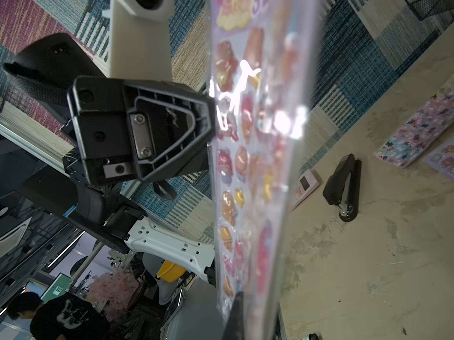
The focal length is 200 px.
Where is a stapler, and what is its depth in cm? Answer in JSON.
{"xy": [342, 185], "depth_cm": 41.9}
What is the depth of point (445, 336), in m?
0.22
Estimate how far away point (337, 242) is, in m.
0.41
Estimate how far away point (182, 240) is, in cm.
44.3
